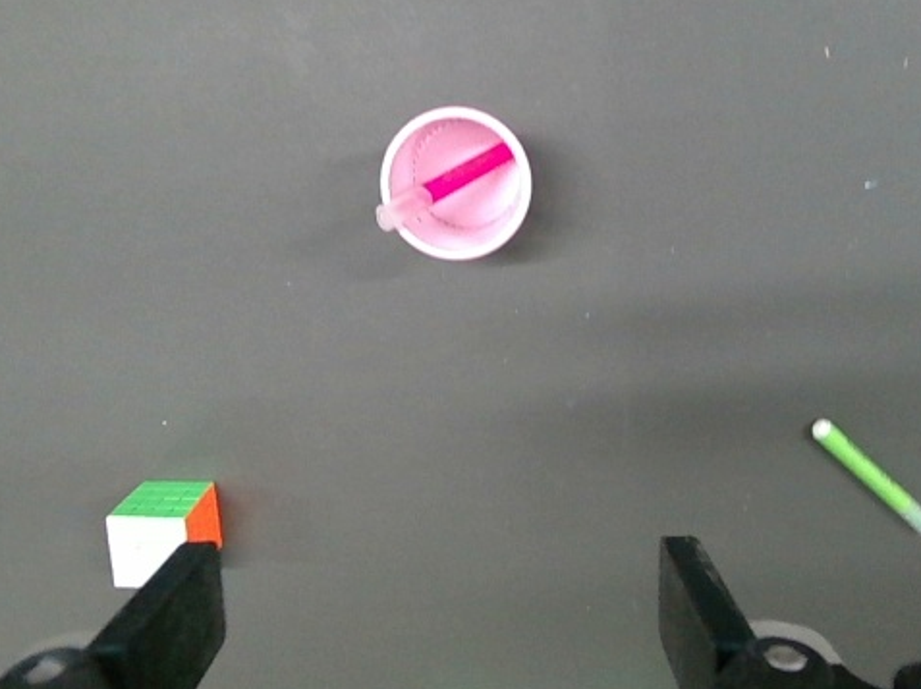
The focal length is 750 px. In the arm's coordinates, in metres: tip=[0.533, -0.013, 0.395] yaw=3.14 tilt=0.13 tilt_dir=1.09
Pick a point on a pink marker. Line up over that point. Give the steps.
Pink marker: pixel (421, 195)
Where the gripper would land: (508, 280)
Gap right in the picture ≈ -0.048 m
Gap up in the picture ≈ 0.069 m
Picture right, in the arm's axes = (cos(yaw), sin(yaw)) = (cos(3.14), sin(3.14)) = (-1.000, 0.002)
Picture up, in the arm's axes = (-sin(yaw), cos(yaw)) = (-0.002, -1.000)
Move = gap right × picture right + gap up × picture up = -0.048 × (-1.000, 0.002) + 0.069 × (-0.002, -1.000) = (0.048, -0.069) m
New position = tip + move = (0.533, -0.013) + (0.048, -0.069) = (0.581, -0.082) m
Distance to move = √(0.048² + (-0.069)²) = 0.084 m
Lined up already (within 0.02 m)? 0.084 ≥ 0.02, so no
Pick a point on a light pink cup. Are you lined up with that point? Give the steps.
Light pink cup: pixel (474, 220)
Where the gripper would land: (508, 280)
Gap right in the picture ≈ -0.024 m
Gap up in the picture ≈ 0.046 m
Picture right, in the arm's axes = (cos(yaw), sin(yaw)) = (cos(3.14), sin(3.14)) = (-1.000, 0.002)
Picture up, in the arm's axes = (-sin(yaw), cos(yaw)) = (-0.002, -1.000)
Move = gap right × picture right + gap up × picture up = -0.024 × (-1.000, 0.002) + 0.046 × (-0.002, -1.000) = (0.024, -0.046) m
New position = tip + move = (0.533, -0.013) + (0.024, -0.046) = (0.557, -0.059) m
Distance to move = √(0.024² + (-0.046)²) = 0.052 m
Lined up (within 0.02 m)? 0.052 ≥ 0.02, so no
